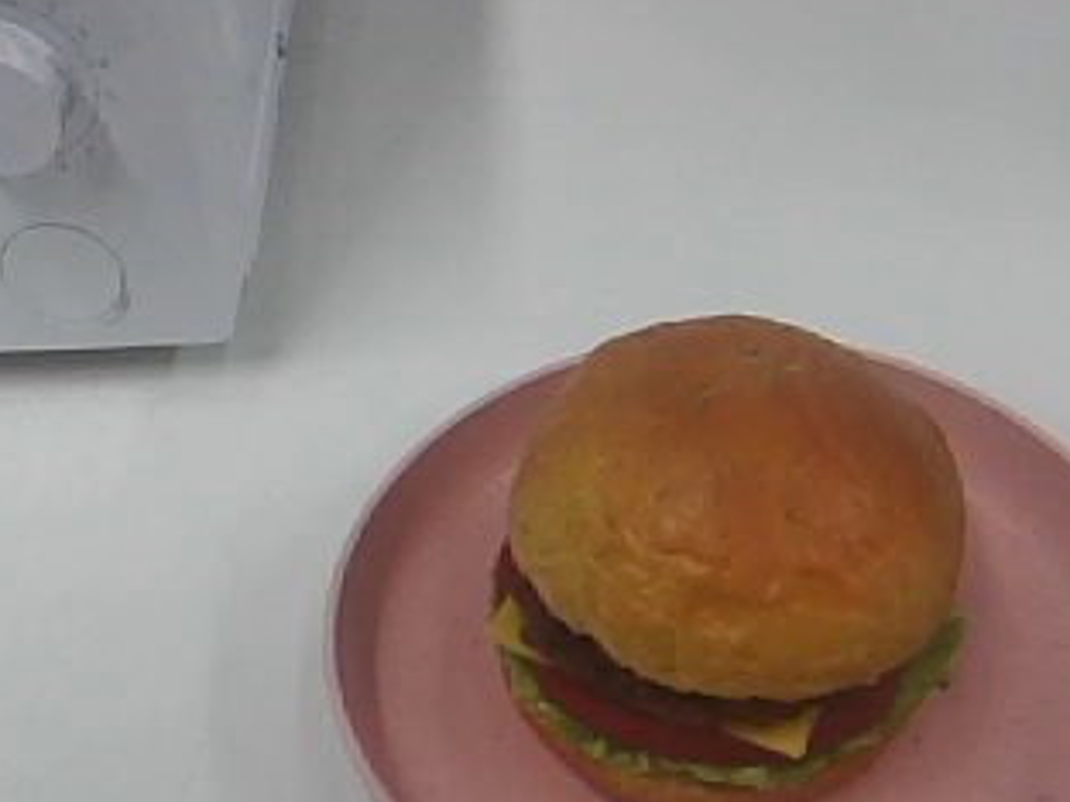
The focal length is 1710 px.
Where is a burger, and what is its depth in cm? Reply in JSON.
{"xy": [728, 567], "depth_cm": 34.1}
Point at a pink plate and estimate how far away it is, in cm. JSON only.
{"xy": [1033, 766], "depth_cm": 40.5}
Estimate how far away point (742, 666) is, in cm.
34.6
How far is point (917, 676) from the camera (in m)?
0.38
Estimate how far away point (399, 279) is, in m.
0.55
